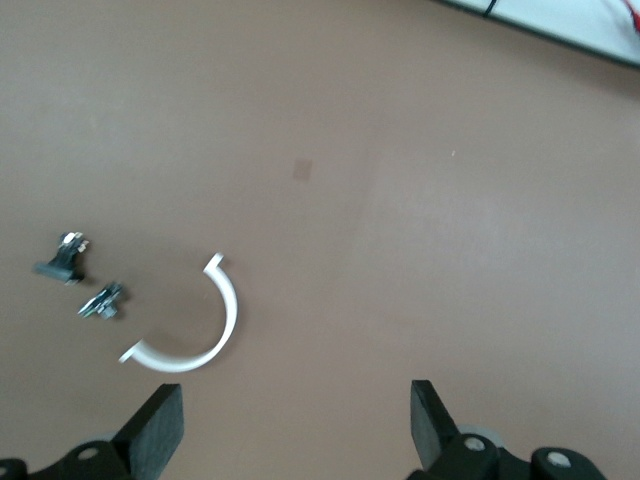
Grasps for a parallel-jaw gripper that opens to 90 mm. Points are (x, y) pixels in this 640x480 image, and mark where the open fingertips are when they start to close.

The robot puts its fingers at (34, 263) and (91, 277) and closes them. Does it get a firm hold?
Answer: Yes

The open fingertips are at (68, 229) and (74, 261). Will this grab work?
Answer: No

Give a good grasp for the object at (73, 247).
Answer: [[50, 246], [95, 279]]

